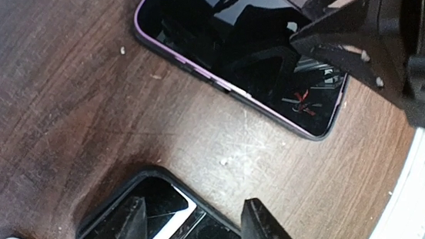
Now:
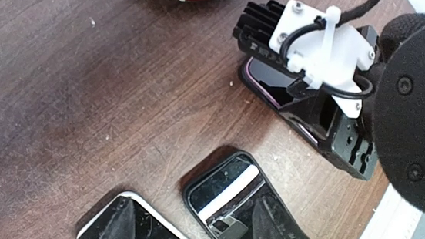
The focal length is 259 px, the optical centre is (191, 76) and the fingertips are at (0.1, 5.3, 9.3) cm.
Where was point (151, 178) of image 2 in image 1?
[33, 218]
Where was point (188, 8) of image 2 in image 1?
out of view
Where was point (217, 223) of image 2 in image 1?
out of view
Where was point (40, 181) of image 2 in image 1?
out of view
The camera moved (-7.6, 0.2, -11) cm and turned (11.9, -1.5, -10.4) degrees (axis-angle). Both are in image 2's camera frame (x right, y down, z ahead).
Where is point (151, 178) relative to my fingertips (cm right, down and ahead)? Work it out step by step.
In image 1: (33, 218)
Lens distortion: too large to triangulate
Estimated depth ≈ 21.8 cm
Right of the camera ≈ -3.6 cm
Down from the camera ≈ 9.1 cm
Offset = (right, down, depth) − fingertips = (-3.6, 9.1, 21.8) − (0.1, 5.3, 9.3) = (-3.7, 3.8, 12.5) cm
Is that point where the fingertips would close? no
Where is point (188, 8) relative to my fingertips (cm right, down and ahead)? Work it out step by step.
In image 1: out of view, so can't triangulate
Estimated depth ≈ 27.0 cm
Right of the camera = (x − centre x) × depth / focal length = (188 − 191) × 27.0 / 259 = -0.3 cm
Down from the camera = (y − centre y) × depth / focal length = (8 − 76) × 27.0 / 259 = -7.1 cm
Offset = (right, down, depth) − fingertips = (-0.3, -7.1, 27.0) − (0.1, 5.3, 9.3) = (-0.4, -12.4, 17.7) cm
Is that point where the fingertips would close? no
